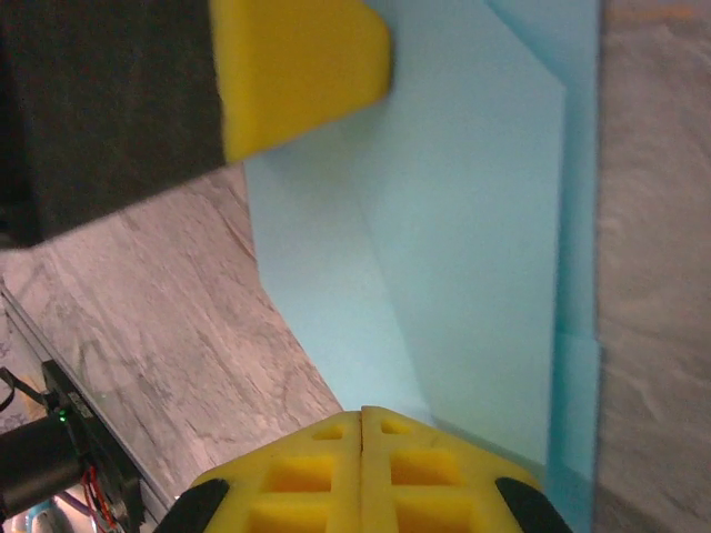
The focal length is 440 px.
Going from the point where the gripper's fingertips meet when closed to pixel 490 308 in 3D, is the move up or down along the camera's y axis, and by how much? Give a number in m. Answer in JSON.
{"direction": "up", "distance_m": 0.027}

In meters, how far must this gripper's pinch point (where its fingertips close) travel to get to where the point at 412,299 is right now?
0.031

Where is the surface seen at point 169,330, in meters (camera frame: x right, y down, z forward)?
(-0.088, 0.030, 0.203)

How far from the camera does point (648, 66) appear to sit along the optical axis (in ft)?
0.202

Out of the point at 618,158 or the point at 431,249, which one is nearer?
the point at 618,158

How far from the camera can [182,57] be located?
64mm

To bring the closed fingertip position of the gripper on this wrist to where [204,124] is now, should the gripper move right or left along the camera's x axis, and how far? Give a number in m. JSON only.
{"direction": "left", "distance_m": 0.025}

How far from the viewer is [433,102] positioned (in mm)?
86

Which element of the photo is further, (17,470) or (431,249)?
(17,470)

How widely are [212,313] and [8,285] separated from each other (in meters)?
0.488

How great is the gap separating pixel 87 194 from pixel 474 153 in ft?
0.221

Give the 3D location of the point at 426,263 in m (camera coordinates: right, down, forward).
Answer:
(0.015, -0.001, 0.096)

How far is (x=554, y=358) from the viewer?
0.080 m

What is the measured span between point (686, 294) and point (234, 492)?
0.237 ft

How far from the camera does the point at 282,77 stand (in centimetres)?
7.0

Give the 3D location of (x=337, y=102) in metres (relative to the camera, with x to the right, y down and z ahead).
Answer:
(-0.004, -0.030, 0.079)

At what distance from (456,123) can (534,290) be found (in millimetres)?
35

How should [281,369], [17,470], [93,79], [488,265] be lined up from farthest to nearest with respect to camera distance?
[17,470] > [281,369] > [488,265] > [93,79]

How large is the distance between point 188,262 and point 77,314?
202 millimetres

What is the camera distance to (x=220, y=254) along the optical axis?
0.155 m

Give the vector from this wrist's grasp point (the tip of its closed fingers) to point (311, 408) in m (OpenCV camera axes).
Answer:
(-0.016, 0.010, 0.045)

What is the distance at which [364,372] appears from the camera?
0.117 m

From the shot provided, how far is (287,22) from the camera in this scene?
0.222ft

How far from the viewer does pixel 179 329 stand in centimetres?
19.5

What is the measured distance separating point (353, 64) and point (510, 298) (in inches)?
2.09

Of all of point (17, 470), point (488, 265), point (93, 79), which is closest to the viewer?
point (93, 79)

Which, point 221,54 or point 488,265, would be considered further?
point 488,265
